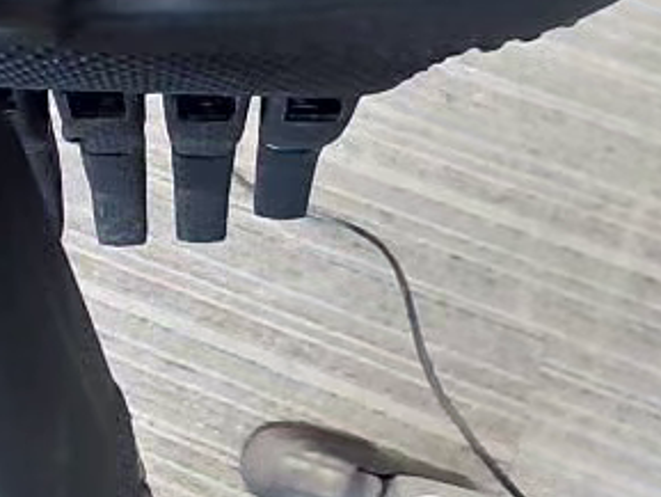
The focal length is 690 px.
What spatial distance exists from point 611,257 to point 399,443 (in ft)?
0.787

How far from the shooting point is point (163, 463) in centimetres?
60.2

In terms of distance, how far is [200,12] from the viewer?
0.220 ft

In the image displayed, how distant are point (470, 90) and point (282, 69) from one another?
592 millimetres

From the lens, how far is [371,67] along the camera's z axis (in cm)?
8.6

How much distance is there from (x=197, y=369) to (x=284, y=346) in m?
0.079

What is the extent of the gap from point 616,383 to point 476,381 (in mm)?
111

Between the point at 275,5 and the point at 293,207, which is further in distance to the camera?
the point at 293,207

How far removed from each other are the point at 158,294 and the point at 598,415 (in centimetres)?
37.9

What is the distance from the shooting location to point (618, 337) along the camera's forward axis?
65.0 cm

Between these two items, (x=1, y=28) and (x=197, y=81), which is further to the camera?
(x=197, y=81)

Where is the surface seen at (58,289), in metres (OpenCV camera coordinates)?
(-0.031, 0.005, 0.076)

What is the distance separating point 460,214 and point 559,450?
0.207 m

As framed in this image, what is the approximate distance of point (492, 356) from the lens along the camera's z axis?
0.638m

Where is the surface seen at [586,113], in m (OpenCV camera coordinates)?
(0.221, -0.122, 0.661)

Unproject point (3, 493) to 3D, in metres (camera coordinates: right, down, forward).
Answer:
(-0.032, 0.024, 0.065)

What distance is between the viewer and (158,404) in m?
0.604

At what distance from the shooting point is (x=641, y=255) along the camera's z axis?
2.153 feet

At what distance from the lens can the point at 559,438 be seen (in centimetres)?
64.5

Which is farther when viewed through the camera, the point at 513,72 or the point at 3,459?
the point at 513,72

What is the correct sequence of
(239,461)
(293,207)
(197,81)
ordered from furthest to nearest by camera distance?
1. (239,461)
2. (293,207)
3. (197,81)

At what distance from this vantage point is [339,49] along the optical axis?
3.11 inches

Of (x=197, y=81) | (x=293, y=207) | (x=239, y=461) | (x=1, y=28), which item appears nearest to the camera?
(x=1, y=28)
